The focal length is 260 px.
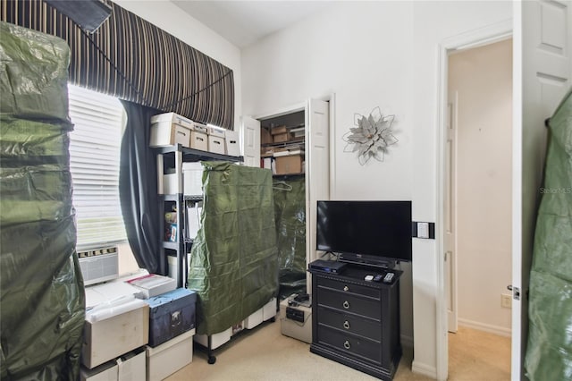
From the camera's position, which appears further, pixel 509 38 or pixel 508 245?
pixel 508 245

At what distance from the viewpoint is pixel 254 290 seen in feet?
8.23

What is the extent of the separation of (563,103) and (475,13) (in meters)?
1.24

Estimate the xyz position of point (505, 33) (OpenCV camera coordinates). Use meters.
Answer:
(1.49, -1.07, 1.76)

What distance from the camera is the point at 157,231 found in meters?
2.49

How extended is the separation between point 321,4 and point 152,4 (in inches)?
67.2

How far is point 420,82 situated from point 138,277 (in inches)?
112

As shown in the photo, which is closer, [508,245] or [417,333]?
[417,333]

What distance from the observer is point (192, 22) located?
2.89m

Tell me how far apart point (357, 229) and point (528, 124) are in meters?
1.47

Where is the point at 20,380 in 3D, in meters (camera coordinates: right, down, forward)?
(-1.27, 0.91, 1.24)

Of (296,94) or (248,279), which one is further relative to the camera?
(296,94)

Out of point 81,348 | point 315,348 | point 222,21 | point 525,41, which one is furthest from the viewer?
point 222,21

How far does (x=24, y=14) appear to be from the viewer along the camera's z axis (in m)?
1.66

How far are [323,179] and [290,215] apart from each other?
723 mm

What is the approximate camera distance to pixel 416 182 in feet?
6.69

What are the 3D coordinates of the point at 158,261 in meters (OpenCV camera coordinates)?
(-1.21, 0.68, 2.47)

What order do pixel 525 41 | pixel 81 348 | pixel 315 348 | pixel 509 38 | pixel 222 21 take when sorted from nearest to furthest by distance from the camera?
pixel 525 41 → pixel 81 348 → pixel 509 38 → pixel 315 348 → pixel 222 21

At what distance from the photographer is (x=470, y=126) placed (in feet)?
8.61

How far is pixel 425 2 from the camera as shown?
2014 mm

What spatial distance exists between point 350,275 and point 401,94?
1693 millimetres

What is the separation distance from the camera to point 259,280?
2.58 m

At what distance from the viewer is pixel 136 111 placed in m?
2.32
